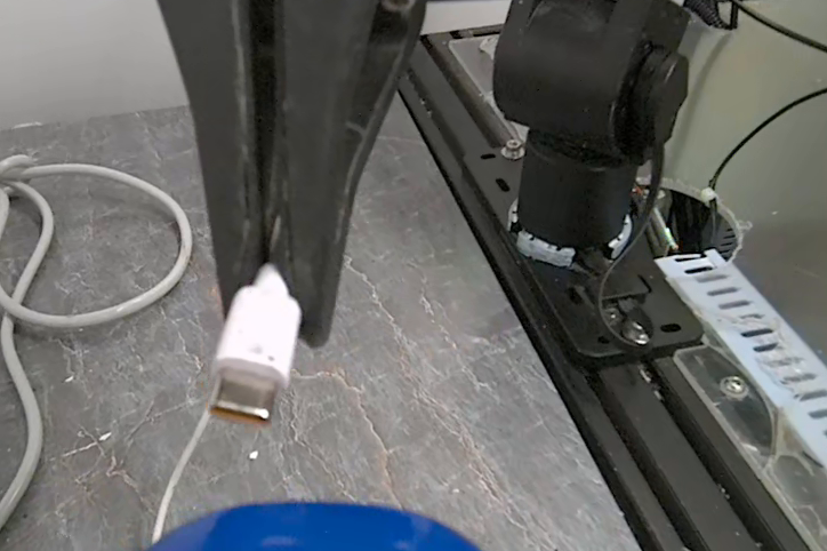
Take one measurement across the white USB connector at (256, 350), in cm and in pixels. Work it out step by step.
Real size ≈ 2.1 cm
Edges: (240, 413), (277, 271)
Apparent size = √((277 - 240)² + (413 - 271)²) = 147 px
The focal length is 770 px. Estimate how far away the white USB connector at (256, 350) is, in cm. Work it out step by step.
Depth = focal length · real size / apparent size = 770 · 2.1 / 147 = 11.0 cm
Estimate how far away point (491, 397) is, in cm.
38.9
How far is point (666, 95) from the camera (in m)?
0.368
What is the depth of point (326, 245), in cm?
11.9
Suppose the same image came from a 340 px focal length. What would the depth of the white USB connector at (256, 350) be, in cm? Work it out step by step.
Depth = focal length · real size / apparent size = 340 · 2.1 / 147 = 4.9 cm
